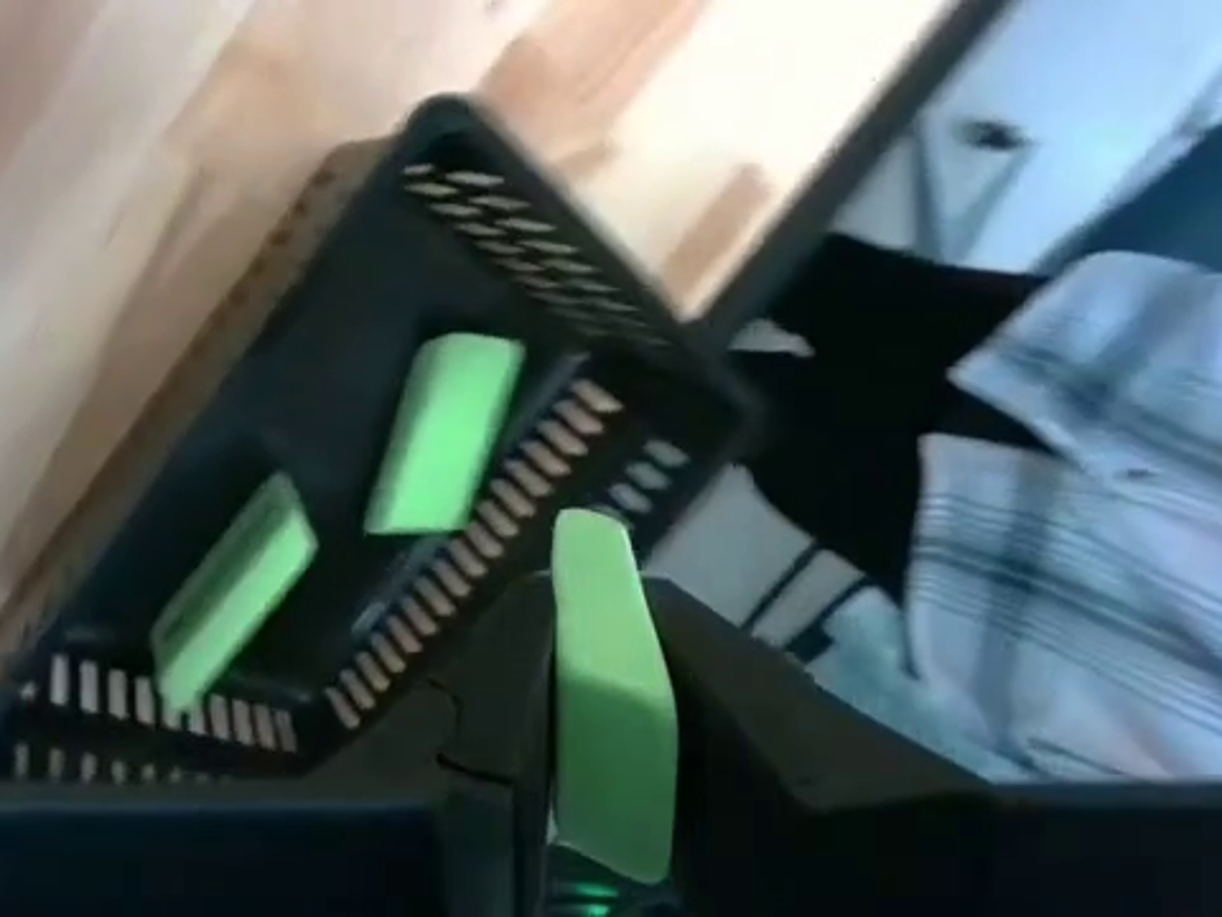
What depth does the camera see the black slotted basket at? Reply in plain English.
It's 184 millimetres away.

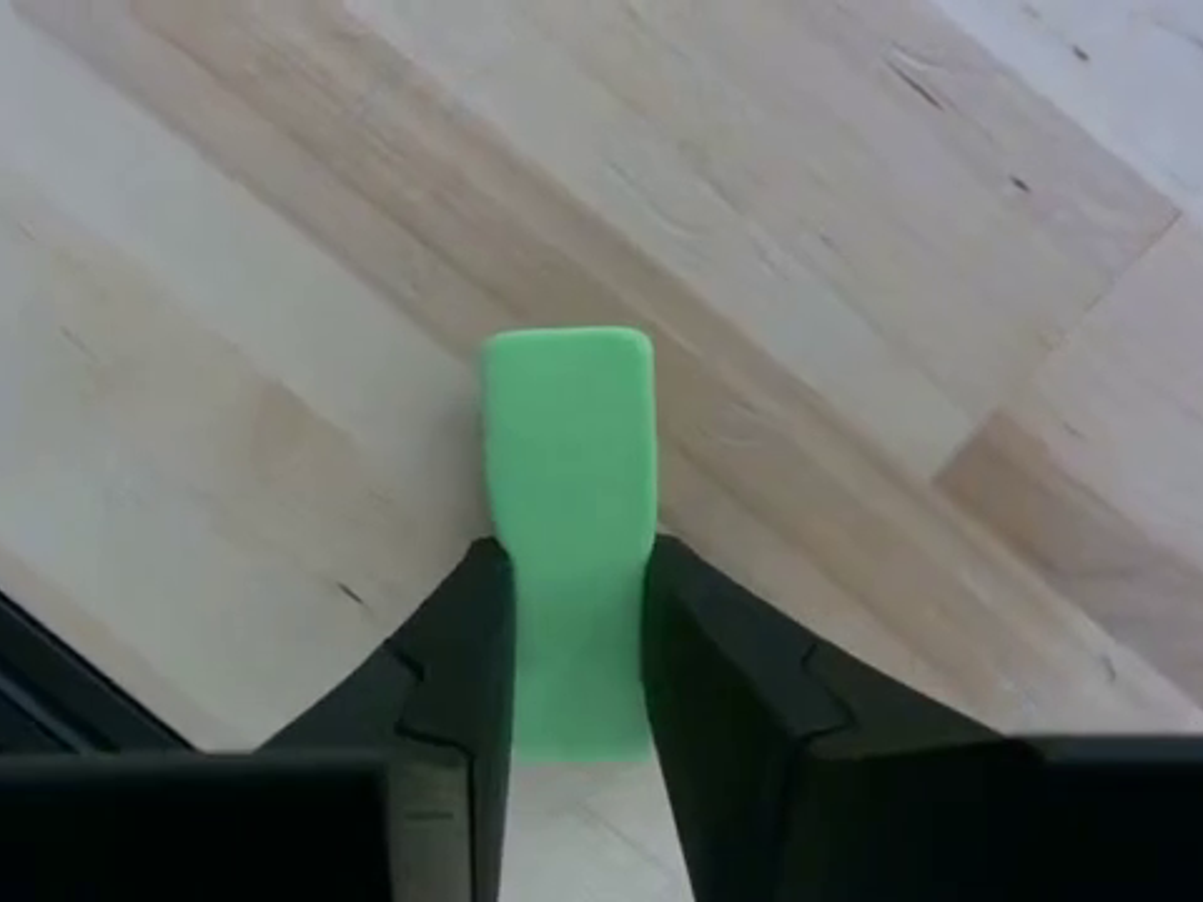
What depth does the camera see the small bright green block at? Reply in plain English.
It's 97 millimetres away.

